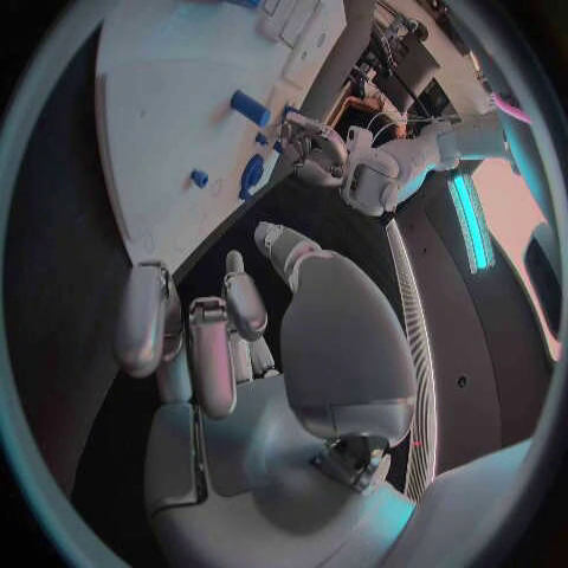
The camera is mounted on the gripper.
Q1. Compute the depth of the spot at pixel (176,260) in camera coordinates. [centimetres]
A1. Depth: 21.3cm.

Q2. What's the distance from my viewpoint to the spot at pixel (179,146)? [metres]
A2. It's 0.095m away.

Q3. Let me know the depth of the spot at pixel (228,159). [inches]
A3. 7.4in or so.

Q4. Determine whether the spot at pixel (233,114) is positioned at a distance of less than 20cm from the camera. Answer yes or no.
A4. Yes.

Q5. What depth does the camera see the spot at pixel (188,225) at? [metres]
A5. Around 0.192m.

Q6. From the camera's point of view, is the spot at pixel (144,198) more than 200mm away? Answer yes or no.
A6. No.

